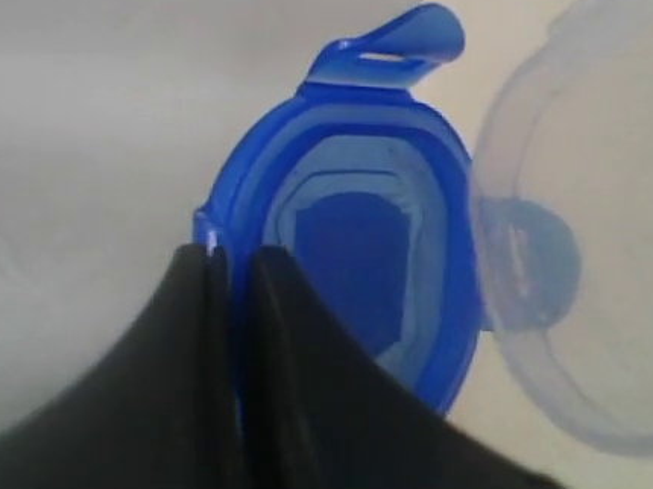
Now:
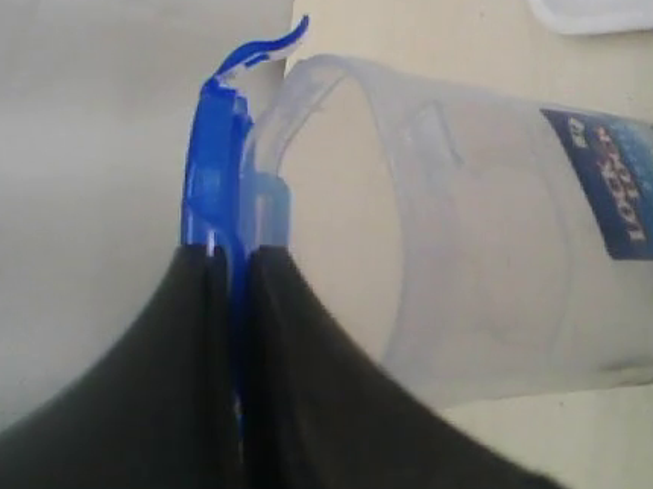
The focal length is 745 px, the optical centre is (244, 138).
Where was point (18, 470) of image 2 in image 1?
on the gripper
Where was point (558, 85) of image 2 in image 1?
out of view
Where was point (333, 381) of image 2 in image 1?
on the gripper
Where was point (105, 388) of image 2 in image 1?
on the gripper
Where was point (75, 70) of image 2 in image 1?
[192, 24]
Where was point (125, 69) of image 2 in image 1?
[243, 28]
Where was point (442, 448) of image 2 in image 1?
on the gripper
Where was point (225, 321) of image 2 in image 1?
on the gripper
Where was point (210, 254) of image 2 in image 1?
on the gripper
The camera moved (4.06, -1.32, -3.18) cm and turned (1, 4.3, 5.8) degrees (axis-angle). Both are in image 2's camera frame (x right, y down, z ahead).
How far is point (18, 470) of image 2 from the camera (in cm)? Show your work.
In image 1: it moves with the camera, so can't triangulate
Depth ≈ 5.7 cm
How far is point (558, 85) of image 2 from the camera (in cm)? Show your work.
In image 1: out of view, so can't triangulate
Depth ≈ 32.1 cm
